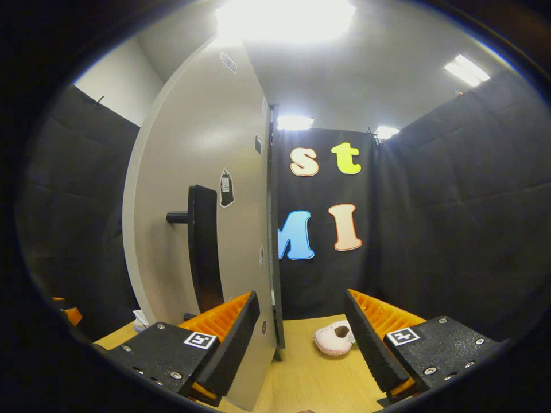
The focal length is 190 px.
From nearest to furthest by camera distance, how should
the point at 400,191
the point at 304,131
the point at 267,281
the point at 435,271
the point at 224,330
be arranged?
the point at 224,330
the point at 267,281
the point at 435,271
the point at 400,191
the point at 304,131

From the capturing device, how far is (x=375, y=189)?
106.8 cm

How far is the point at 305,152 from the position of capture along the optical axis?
3.898 ft

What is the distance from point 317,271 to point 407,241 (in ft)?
1.749

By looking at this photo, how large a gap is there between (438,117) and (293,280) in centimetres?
135.2

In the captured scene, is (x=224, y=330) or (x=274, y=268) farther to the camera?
(x=274, y=268)

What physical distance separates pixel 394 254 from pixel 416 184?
0.461 meters

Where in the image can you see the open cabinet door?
(200,189)

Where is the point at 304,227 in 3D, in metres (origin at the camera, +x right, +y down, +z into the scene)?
(0.160, 0.133, 1.007)

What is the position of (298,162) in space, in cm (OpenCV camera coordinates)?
(14.7, -32.7, 116.3)

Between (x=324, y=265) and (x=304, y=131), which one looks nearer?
(x=324, y=265)

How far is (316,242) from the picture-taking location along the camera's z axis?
0.987 meters

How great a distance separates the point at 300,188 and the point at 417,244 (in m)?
0.761

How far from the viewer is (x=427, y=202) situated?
0.680 m

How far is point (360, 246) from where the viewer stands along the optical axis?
0.958m

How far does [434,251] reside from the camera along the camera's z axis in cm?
58.8

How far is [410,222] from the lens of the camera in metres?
0.768

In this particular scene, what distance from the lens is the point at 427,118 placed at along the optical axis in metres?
0.674
